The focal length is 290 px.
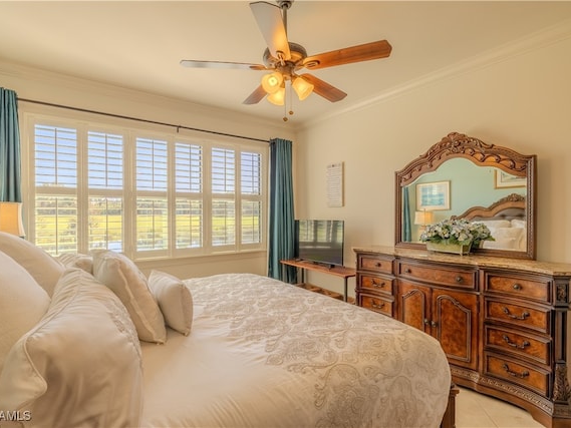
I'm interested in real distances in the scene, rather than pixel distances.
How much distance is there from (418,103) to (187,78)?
2405 millimetres

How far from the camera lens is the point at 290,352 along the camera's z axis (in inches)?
46.9

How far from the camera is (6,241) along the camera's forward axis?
3.98 feet

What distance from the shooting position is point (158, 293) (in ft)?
4.92

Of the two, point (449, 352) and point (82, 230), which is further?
point (82, 230)

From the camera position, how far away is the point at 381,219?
11.3 feet

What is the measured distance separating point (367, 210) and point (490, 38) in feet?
6.41

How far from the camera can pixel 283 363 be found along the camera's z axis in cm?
111

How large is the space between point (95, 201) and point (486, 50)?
399 centimetres

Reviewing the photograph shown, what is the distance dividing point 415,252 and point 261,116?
271cm

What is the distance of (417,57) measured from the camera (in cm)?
259

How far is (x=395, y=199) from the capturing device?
3.20 meters

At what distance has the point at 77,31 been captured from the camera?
7.23 ft

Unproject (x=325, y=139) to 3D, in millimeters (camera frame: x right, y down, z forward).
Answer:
(568, -1055, 4173)

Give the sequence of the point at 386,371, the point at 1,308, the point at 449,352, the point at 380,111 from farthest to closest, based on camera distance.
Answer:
the point at 380,111, the point at 449,352, the point at 386,371, the point at 1,308

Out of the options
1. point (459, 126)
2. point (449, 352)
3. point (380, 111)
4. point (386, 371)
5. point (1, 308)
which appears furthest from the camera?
point (380, 111)

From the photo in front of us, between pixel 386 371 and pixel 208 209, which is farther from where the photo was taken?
pixel 208 209

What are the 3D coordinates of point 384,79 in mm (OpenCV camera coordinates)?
(1014, -1374, 3008)

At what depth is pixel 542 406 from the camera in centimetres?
187

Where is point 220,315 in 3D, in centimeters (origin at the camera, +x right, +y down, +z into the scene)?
(-37, 58, 167)

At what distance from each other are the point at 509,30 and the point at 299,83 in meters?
1.67

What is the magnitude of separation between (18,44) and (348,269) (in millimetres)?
3779

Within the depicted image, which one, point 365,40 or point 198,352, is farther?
point 365,40
